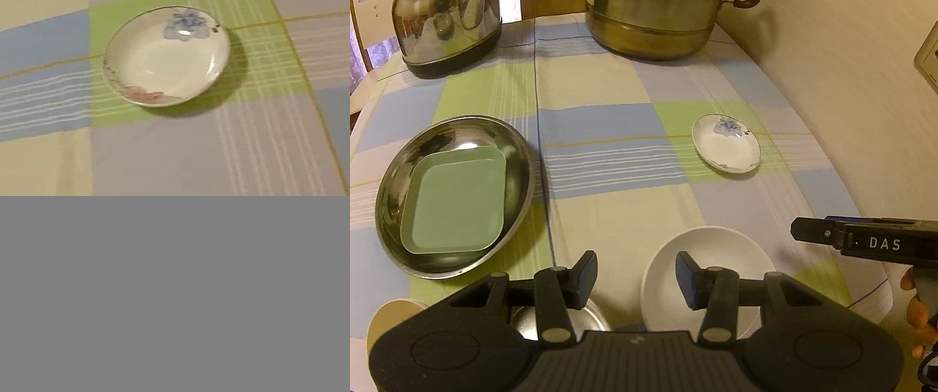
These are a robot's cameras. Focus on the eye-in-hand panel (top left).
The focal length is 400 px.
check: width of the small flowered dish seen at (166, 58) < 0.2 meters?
Yes
